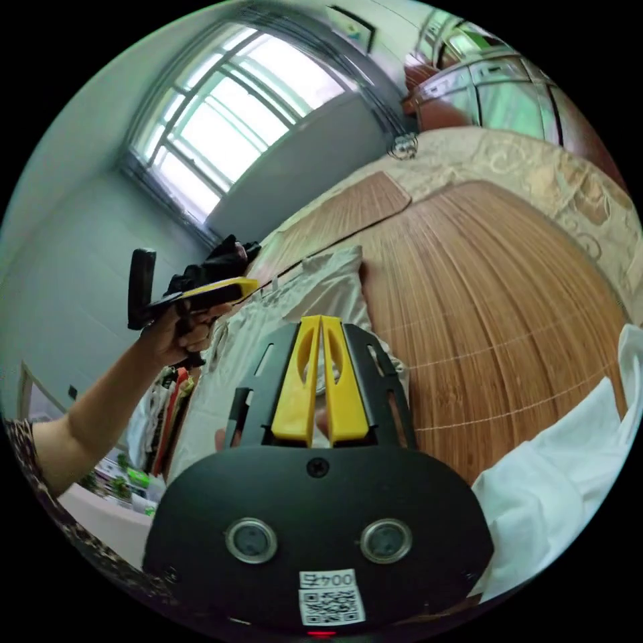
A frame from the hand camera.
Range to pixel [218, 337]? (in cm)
58.0 cm
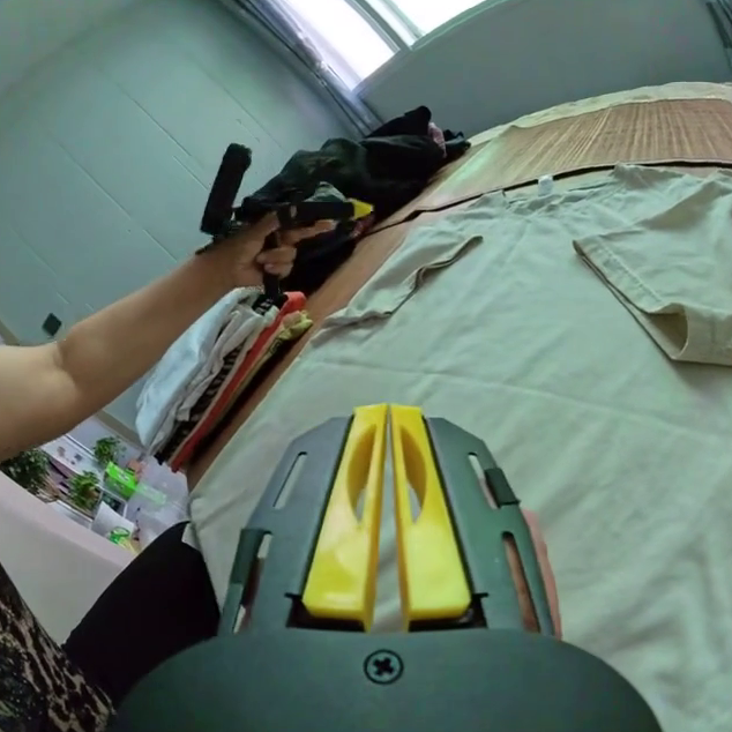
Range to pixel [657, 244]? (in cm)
22.3 cm
